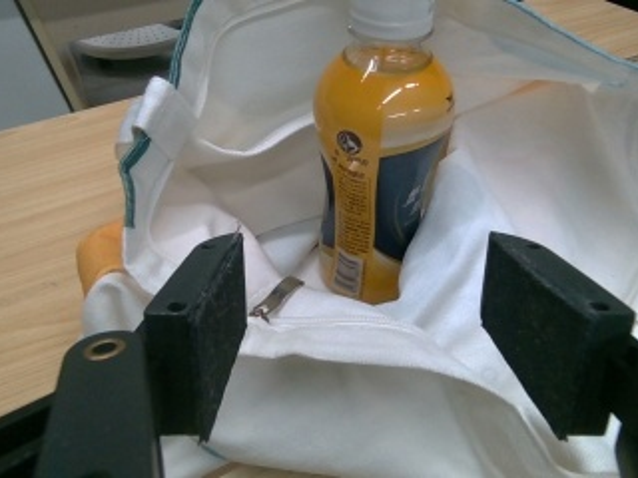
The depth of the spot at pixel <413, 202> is 8.2 inches.
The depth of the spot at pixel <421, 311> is 7.8 inches.
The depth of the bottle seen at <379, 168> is 7.2 inches.
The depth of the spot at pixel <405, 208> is 8.2 inches.
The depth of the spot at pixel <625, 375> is 2.6 inches.
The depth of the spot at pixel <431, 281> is 7.9 inches.
